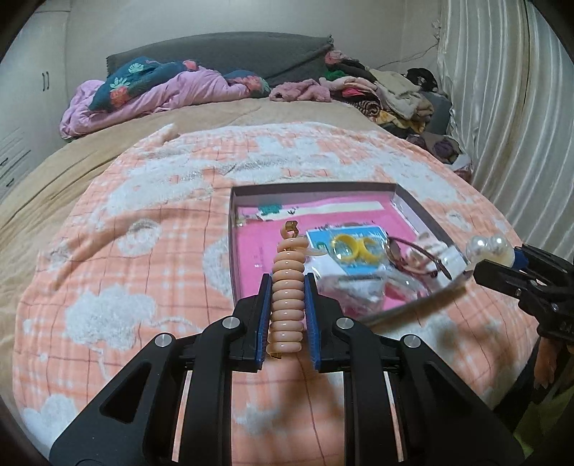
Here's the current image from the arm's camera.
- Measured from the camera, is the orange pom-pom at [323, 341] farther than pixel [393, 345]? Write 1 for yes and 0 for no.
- Not in view.
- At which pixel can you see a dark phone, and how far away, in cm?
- Not visible.
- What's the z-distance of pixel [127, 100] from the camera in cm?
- 91.2 centimeters.
